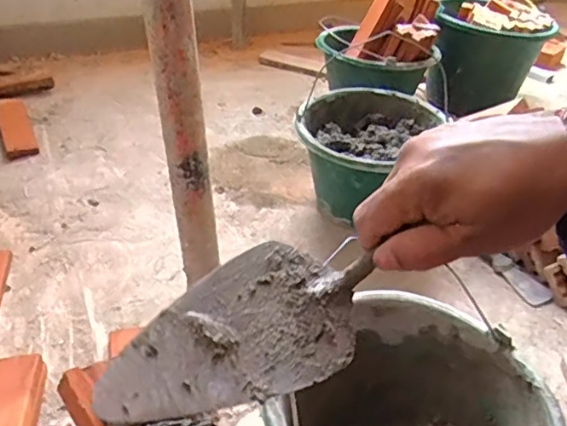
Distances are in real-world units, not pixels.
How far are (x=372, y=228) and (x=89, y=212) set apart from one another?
771 millimetres

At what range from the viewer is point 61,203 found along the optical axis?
0.999 m

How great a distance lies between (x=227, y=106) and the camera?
1.348 metres

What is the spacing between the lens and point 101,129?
122.8 cm

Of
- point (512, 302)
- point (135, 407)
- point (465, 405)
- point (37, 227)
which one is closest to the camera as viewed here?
point (135, 407)

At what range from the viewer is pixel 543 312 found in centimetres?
83.7

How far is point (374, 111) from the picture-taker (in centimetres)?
102.8

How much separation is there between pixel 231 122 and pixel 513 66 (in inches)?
25.60

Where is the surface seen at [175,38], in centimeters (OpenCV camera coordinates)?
(-9.3, -14.9, 47.2)

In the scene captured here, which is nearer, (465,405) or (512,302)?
(465,405)

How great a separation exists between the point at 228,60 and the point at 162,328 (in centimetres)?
138.5

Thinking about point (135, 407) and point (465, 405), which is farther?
point (465, 405)

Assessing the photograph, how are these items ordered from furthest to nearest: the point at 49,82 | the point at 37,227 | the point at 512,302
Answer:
the point at 49,82
the point at 37,227
the point at 512,302

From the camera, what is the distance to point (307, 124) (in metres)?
0.939

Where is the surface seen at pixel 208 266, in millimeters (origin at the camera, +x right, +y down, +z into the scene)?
(-85, 60, 628)

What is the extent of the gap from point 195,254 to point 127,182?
490 millimetres

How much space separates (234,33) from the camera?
1651 mm

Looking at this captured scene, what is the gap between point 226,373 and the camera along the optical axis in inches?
11.78

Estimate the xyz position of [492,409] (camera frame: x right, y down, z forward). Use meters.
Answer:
(0.224, 0.210, 0.606)

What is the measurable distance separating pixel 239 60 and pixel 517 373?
4.058 feet

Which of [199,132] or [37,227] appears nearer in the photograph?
[199,132]

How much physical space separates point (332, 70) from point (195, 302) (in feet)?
3.175

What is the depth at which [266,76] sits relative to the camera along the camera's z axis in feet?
4.857
